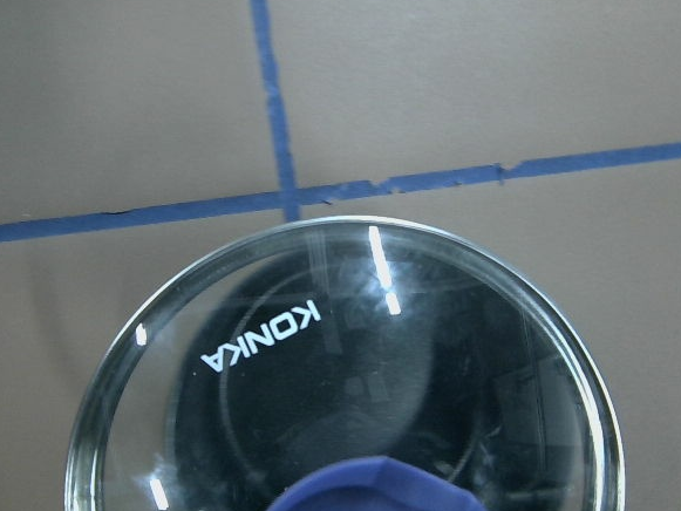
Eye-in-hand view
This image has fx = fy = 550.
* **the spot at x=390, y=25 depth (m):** 0.321
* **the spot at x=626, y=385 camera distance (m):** 0.332
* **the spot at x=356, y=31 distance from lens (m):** 0.319
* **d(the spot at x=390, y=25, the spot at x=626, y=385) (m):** 0.258
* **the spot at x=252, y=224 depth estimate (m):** 0.313
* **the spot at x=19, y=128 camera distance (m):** 0.302
